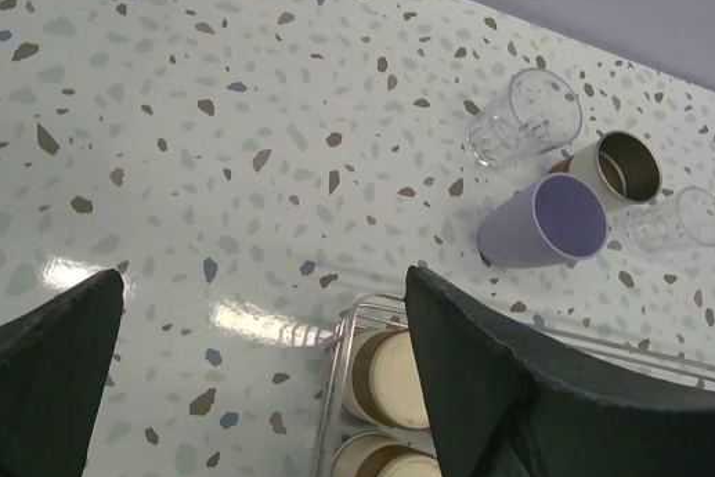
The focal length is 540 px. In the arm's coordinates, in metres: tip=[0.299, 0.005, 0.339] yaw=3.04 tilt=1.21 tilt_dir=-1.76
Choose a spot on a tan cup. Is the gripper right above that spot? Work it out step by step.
Tan cup: at (383, 476)
Going straight down, the gripper lands at: (185, 348)
Gap right in the picture: about 0.126 m
Gap up in the picture: about -0.085 m
Picture right, in the arm's axes = (cos(yaw), sin(yaw)) = (cos(3.04), sin(3.04)) = (-0.995, 0.101)
Picture up, in the arm's axes = (-sin(yaw), cos(yaw)) = (-0.101, -0.995)
Move = gap right * picture right + gap up * picture up = 0.126 * (-0.995, 0.101) + (-0.085) * (-0.101, -0.995) = (-0.117, 0.097) m
New position = tip + move = (0.299, 0.005) + (-0.117, 0.097) = (0.182, 0.102) m
Distance to move = sqrt((-0.117)^2 + 0.097^2) = 0.152 m
Lined up (within 0.02 m)? 0.152 >= 0.02, so no
